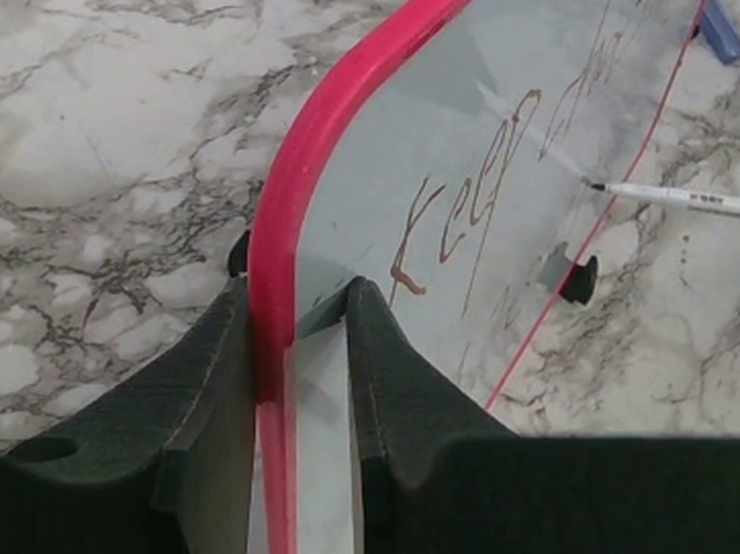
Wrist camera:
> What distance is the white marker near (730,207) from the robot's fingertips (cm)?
30.6cm
